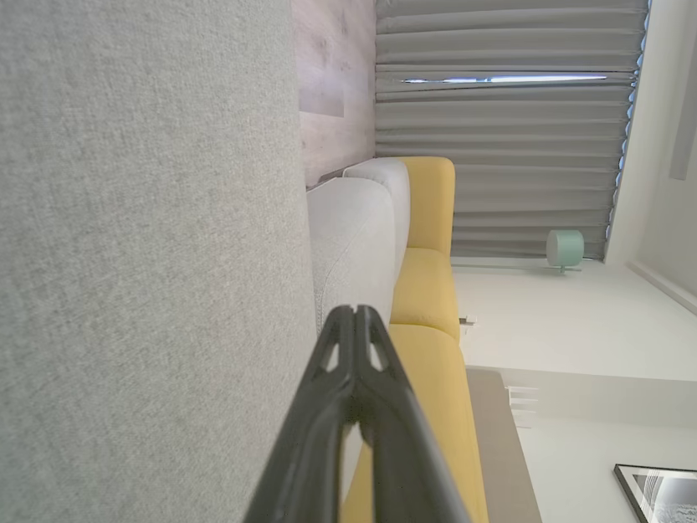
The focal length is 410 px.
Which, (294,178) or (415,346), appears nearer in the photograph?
(294,178)

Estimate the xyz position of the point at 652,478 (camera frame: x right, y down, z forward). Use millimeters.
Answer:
(1242, 885, 1566)

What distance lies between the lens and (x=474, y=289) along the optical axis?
9.652 ft

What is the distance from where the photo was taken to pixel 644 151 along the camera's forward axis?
10.436 feet

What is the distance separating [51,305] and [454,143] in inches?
142.39

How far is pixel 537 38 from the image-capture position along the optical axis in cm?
315.4

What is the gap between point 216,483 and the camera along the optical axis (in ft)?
0.710

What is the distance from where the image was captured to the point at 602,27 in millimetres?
3052

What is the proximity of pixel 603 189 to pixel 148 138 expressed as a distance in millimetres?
3910

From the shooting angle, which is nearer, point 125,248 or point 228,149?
point 125,248

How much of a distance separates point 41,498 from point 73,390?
0.111 feet

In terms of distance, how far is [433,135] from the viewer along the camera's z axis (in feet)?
11.390

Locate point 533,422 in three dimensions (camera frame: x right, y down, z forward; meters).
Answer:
(0.911, 0.791, 1.948)

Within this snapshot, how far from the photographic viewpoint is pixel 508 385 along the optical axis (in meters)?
1.953

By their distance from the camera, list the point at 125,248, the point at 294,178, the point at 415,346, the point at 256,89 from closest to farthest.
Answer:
the point at 125,248, the point at 256,89, the point at 294,178, the point at 415,346

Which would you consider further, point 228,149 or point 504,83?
point 504,83

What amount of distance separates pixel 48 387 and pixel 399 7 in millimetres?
3761

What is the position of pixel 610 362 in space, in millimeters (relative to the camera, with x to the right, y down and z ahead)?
(1301, 502, 1970)

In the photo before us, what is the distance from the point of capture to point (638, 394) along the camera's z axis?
186.2cm

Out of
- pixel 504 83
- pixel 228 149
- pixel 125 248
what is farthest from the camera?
pixel 504 83

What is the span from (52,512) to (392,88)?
365.5 cm

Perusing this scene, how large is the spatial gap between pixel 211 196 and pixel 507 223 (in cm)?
366.5

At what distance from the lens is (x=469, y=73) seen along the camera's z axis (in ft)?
10.822
